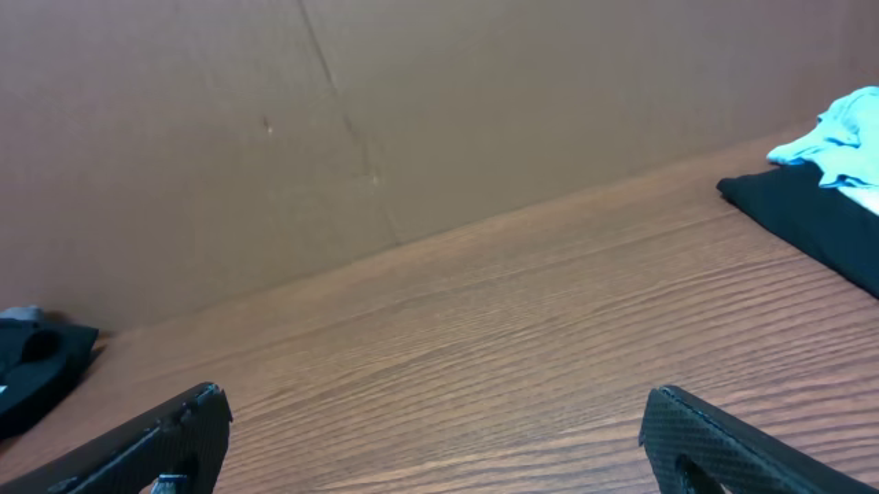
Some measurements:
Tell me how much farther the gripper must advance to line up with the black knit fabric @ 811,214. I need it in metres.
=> 0.294m
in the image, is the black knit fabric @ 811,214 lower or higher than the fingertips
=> higher
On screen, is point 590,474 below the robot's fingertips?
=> yes
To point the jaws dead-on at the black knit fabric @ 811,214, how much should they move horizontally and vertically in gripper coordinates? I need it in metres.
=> 0.328m right, then 0.065m down
